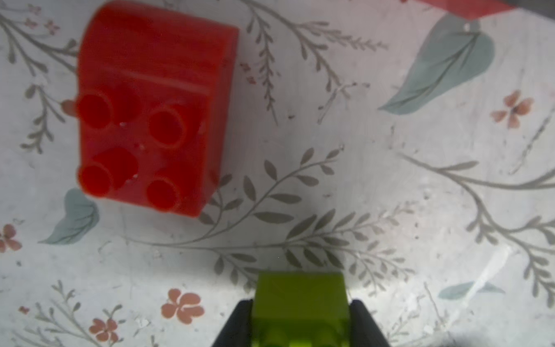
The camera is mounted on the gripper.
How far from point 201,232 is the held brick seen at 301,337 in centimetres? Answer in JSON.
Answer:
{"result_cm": 4.6}
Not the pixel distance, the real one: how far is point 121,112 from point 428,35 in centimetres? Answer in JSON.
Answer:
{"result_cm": 8.1}
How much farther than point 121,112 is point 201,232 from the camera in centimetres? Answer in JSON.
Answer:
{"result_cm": 3.5}
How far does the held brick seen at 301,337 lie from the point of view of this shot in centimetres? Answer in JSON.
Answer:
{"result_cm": 8.7}
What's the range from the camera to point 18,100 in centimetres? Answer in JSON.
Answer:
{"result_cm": 9.0}
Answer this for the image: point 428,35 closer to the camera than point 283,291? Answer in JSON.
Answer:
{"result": true}
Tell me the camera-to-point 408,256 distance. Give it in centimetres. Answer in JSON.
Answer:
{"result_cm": 9.7}
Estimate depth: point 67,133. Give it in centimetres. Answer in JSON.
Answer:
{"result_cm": 9.2}
